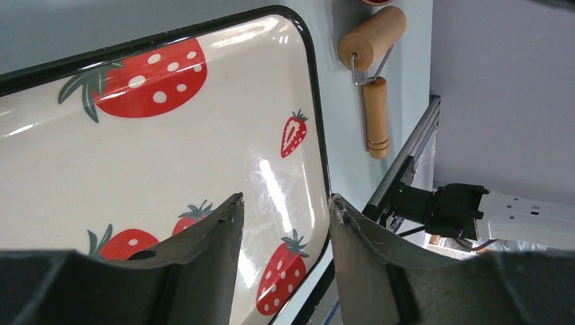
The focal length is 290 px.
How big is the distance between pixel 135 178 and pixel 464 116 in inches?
29.27

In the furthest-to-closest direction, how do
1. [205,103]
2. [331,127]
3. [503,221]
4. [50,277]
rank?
[503,221]
[331,127]
[205,103]
[50,277]

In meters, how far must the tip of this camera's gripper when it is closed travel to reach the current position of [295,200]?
0.15

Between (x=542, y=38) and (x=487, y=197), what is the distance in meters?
0.32

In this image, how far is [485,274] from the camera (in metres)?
0.04

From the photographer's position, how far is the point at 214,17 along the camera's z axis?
184mm

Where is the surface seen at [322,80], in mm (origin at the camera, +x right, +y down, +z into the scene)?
(33, -83, 295)

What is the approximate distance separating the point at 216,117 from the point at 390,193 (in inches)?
15.94

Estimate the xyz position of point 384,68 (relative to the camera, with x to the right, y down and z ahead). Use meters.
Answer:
(0.133, -0.134, 0.408)

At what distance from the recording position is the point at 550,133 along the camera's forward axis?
61.2cm

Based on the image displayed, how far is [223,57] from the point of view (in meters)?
0.19

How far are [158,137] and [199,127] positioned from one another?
0.03 metres

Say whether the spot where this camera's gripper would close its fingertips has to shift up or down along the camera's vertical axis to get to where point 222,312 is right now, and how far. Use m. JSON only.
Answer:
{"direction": "down", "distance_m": 0.033}

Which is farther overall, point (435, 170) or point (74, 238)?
point (435, 170)

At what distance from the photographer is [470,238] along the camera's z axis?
1.479ft

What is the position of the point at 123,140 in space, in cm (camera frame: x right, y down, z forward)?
(-8.8, -1.2, 15.3)

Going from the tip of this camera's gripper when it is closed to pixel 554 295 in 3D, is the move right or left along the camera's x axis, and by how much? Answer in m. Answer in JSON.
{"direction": "right", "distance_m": 0.030}

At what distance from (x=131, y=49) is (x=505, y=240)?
0.52 meters

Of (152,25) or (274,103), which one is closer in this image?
(152,25)

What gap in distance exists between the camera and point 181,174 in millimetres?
185

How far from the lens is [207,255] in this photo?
0.269ft

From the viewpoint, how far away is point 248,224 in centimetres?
24.7

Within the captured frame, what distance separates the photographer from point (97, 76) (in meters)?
0.13

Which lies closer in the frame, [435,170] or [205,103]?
[205,103]

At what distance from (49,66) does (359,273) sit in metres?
0.14

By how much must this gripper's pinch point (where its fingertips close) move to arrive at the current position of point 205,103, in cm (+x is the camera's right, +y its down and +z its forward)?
(-5.3, -5.8, 3.9)

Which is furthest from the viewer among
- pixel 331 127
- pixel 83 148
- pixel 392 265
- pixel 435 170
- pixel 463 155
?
pixel 435 170
